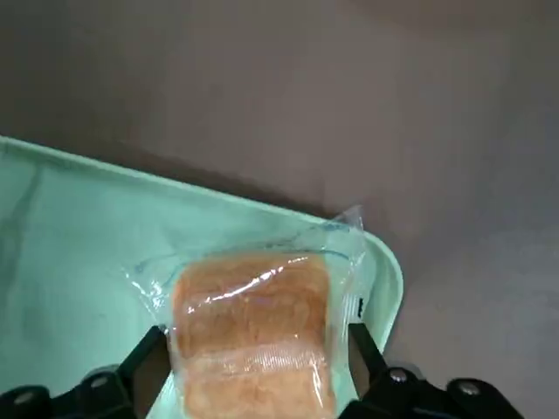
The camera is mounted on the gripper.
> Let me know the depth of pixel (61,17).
Roughly 0.176 metres.
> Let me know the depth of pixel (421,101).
Roughly 0.171 metres.
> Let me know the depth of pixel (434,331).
Roughly 0.195 metres.
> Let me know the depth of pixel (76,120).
Roughly 0.186 metres.
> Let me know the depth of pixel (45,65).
Roughly 0.182 metres.
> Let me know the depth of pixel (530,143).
Roughly 0.171 metres.
